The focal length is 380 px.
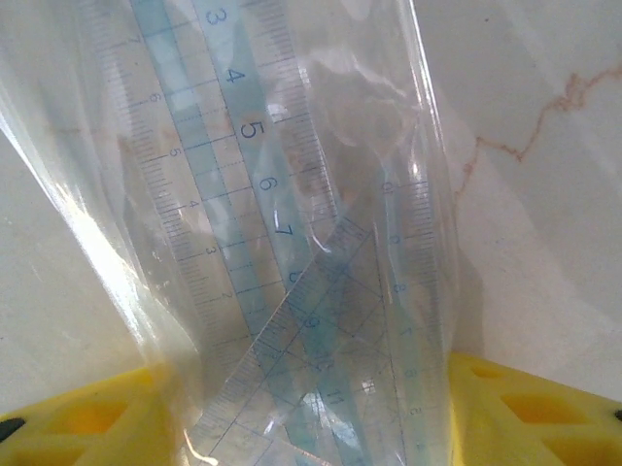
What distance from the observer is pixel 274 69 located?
0.084 metres

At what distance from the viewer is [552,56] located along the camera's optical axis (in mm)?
78

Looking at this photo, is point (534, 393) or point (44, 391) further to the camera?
point (44, 391)

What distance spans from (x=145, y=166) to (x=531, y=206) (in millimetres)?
86

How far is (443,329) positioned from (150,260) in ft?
0.236

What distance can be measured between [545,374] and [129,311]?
0.105 m

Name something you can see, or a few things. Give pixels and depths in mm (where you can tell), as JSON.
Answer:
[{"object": "clear plastic pouch", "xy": [293, 244]}, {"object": "set square", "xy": [330, 331], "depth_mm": 92}]

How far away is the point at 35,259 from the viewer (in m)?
0.089

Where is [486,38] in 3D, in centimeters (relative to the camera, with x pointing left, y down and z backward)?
(-3.6, -3.9, -7.7)

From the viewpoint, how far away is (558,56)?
0.078 meters

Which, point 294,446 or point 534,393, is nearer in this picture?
point 534,393

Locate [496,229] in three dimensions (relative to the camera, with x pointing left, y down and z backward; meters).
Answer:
(-0.042, 0.000, -0.087)

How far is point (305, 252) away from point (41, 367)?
0.243 ft

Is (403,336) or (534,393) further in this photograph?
(403,336)

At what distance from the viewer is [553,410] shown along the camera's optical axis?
7.0 cm

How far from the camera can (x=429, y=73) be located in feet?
0.259

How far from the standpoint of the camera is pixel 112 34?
0.077 m

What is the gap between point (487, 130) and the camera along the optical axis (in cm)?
8.2
